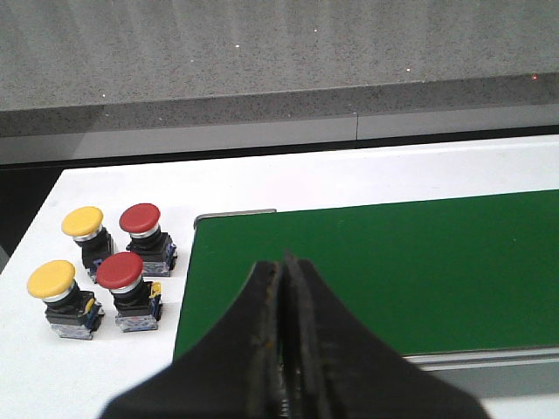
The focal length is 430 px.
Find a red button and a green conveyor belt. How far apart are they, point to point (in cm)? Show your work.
Red button: pixel (141, 217), depth ≈ 40.7 cm
Green conveyor belt: pixel (445, 275), depth ≈ 33.5 cm
Offset in the image plane ≈ 26.4 cm
Depth offset = 40.7 - 33.5 = 7.2 cm
Total distance = √(offset in the image plane² + depth offset²) = √(26.4² + 7.2²) = 27.4 cm
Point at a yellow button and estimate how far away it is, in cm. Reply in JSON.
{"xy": [51, 279], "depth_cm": 35.6}
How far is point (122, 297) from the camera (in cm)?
36.7
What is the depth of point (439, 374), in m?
0.299
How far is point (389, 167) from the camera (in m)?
0.553
